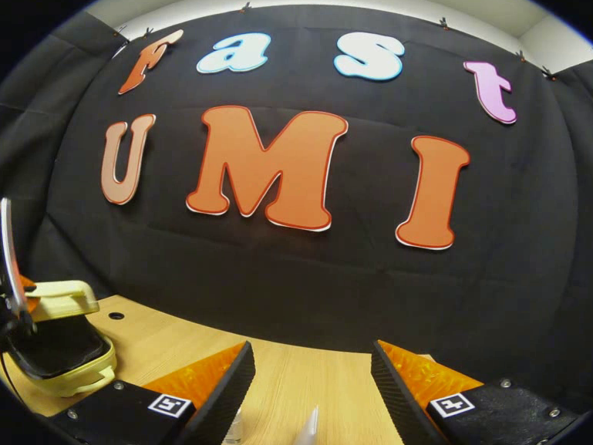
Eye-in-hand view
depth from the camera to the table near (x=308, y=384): 46.0 centimeters.
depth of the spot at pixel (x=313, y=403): 38.6 centimeters.
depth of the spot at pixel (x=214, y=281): 62.9 centimeters.
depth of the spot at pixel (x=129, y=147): 61.0 centimeters.
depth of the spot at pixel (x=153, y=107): 60.4 centimeters.
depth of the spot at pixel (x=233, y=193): 59.2 centimeters.
